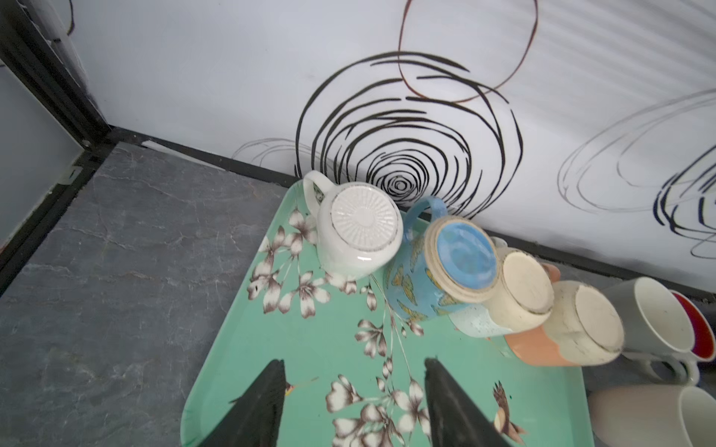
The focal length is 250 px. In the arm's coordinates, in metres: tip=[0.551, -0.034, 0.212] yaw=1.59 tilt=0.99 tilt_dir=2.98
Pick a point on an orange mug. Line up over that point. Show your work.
Orange mug: at (580, 336)
Spot straight below the gripper: (305, 369)
Offset right in the picture ≈ 0.275 m
Offset up in the picture ≈ 0.029 m
Picture right, in the arm's axes = (cos(yaw), sin(yaw)) = (cos(1.59), sin(1.59)) = (-0.019, 1.000)
Picture up, in the arm's axes = (-sin(yaw), cos(yaw)) = (-1.000, -0.019)
Move = offset right × picture right + offset up × picture up = 0.275 × (-0.019, 1.000) + 0.029 × (-1.000, -0.019) = (-0.034, 0.274) m
Goal = tip + move = (0.551, -0.034) + (-0.034, 0.274) = (0.517, 0.240) m
Distance to move = √((-0.034)² + 0.274²) = 0.276 m
Lined up before moving (within 0.02 m)? 0.276 ≥ 0.02, so no
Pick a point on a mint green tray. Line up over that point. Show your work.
Mint green tray: at (364, 402)
Spot straight below the gripper: (305, 369)
Offset right in the picture ≈ 0.063 m
Offset up in the picture ≈ -0.029 m
Picture right, in the arm's axes = (cos(yaw), sin(yaw)) = (cos(1.59), sin(1.59)) = (-0.019, 1.000)
Picture up, in the arm's axes = (-sin(yaw), cos(yaw)) = (-1.000, -0.019)
Move = offset right × picture right + offset up × picture up = 0.063 × (-0.019, 1.000) + (-0.029) × (-1.000, -0.019) = (0.028, 0.064) m
Goal = tip + move = (0.551, -0.034) + (0.028, 0.064) = (0.579, 0.030) m
Distance to move = √(0.028² + 0.064²) = 0.070 m
Lined up before moving (within 0.02 m)? 0.070 ≥ 0.02, so no
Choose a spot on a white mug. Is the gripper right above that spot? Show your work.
White mug: at (359, 222)
Spot straight below the gripper: (305, 369)
Offset right in the picture ≈ 0.033 m
Offset up in the picture ≈ 0.122 m
Picture right, in the arm's axes = (cos(yaw), sin(yaw)) = (cos(1.59), sin(1.59)) = (-0.019, 1.000)
Picture up, in the arm's axes = (-sin(yaw), cos(yaw)) = (-1.000, -0.019)
Move = offset right × picture right + offset up × picture up = 0.033 × (-0.019, 1.000) + 0.122 × (-1.000, -0.019) = (-0.123, 0.031) m
Goal = tip + move = (0.551, -0.034) + (-0.123, 0.031) = (0.428, -0.003) m
Distance to move = √((-0.123)² + 0.031²) = 0.127 m
Lined up (within 0.02 m)? 0.127 ≥ 0.02, so no
